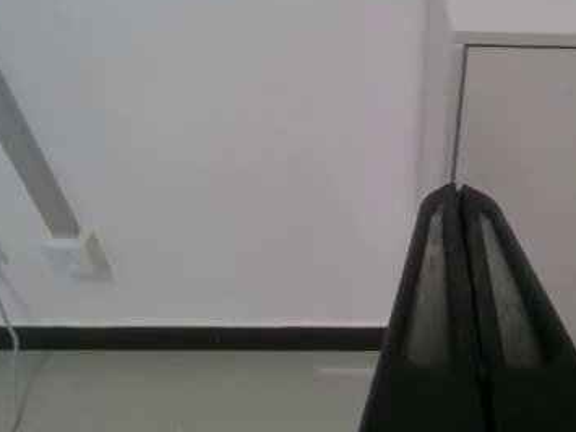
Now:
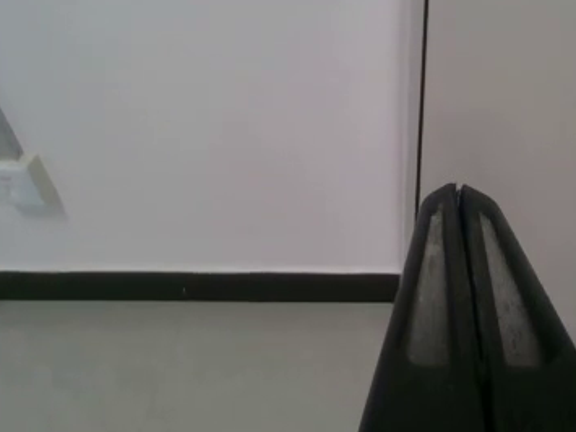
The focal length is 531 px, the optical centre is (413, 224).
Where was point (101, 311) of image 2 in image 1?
[143, 360]
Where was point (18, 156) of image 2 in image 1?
[76, 234]
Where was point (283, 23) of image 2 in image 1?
[317, 129]
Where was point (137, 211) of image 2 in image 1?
[179, 277]
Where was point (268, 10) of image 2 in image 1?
[304, 119]
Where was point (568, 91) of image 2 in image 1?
[567, 237]
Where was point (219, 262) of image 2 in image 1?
[251, 318]
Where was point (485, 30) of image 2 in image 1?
[501, 199]
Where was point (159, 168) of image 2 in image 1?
[202, 242]
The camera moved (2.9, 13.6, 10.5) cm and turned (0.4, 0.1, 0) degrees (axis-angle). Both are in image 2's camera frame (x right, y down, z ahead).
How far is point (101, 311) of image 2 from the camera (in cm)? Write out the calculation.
In image 1: (143, 360)
Lens distortion: small
With the camera's turn undone = (143, 360) rotated by (-0.4, -0.1, 0) degrees = (141, 364)
Shift in y = 364 − 311 = 53 px
Pixels from centre = 364 − 224 = 140 px
Depth = (focal length × move down − pixels from centre × move ahead) / shift = (531 × 13.6 − 140 × 10.5) / 53 = (7221.6 − 1470) / 53 = 5751.6 / 53 = 108.5 cm
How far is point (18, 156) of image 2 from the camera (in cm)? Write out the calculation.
In image 1: (76, 234)
Lens distortion: small
With the camera's turn undone = (76, 234) rotated by (-0.4, -0.1, 0) degrees = (75, 238)
Shift in y = 238 − 156 = 82 px
Pixels from centre = 238 − 224 = 14 px
Depth = (focal length × move down − pixels from centre × move ahead) / shift = (531 × 13.6 − 14 × 10.5) / 82 = (7221.6 − 147) / 82 = 7074.6 / 82 = 86.3 cm
